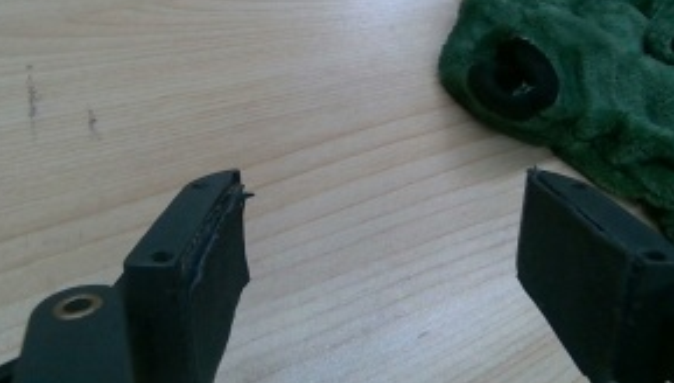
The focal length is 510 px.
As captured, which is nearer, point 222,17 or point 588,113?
point 588,113

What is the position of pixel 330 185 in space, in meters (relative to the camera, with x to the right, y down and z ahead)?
(-0.003, -0.002, 0.193)

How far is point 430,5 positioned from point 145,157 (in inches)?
6.40

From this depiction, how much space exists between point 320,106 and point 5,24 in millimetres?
145

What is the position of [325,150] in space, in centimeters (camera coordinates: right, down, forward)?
(-0.5, -1.6, 20.2)

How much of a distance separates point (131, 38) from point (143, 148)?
0.206 ft

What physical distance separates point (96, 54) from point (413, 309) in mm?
169

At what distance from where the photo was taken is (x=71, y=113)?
0.647 feet

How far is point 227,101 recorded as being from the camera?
0.687 feet

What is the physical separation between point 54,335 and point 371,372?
0.370ft

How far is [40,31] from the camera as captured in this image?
219 mm

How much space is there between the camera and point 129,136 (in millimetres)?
195

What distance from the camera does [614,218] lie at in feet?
0.263

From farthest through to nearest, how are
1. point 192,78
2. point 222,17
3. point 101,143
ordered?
point 222,17
point 192,78
point 101,143

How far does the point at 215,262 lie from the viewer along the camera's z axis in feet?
0.271

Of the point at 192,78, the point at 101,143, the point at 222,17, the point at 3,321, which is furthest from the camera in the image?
the point at 222,17

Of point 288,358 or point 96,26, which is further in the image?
point 96,26

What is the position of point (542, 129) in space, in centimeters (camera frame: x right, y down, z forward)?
(8.2, -2.5, 20.2)

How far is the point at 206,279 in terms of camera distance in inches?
3.08

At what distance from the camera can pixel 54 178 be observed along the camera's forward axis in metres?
0.181

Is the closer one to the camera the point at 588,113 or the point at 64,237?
the point at 64,237

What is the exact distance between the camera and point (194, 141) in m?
0.197

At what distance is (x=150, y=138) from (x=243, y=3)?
0.091m
